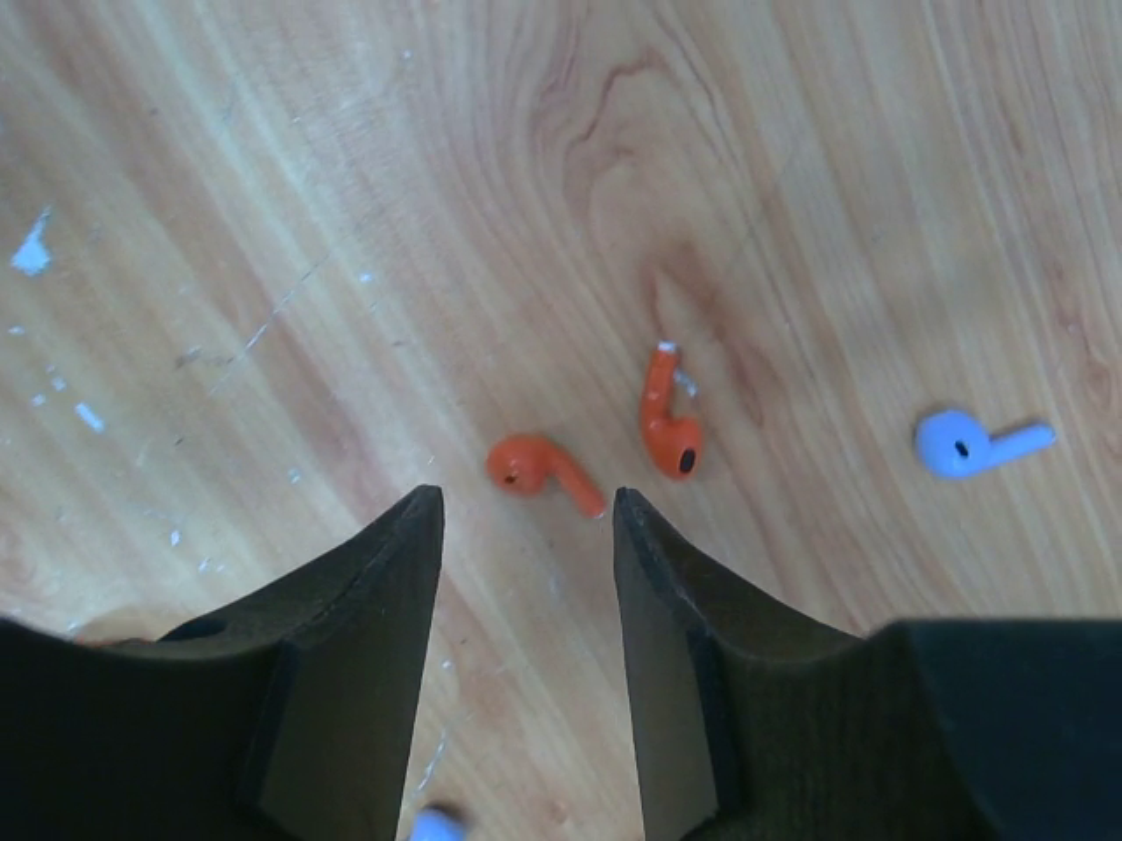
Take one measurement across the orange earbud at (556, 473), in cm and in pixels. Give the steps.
Real size ≈ 2.8 cm
Opposite edges: (490, 453), (594, 485)
Apparent size = √((594 − 490)² + (485 − 453)²) = 109 px
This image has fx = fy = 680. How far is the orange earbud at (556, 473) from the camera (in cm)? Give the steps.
Distance = focal length × real size / apparent size = 680 × 2.8 / 109 = 17.5 cm
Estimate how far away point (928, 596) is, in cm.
18.4
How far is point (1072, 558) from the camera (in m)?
0.179
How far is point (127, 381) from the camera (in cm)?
17.2
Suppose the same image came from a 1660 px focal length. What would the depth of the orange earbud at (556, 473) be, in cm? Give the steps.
Distance = focal length × real size / apparent size = 1660 × 2.8 / 109 = 42.6 cm
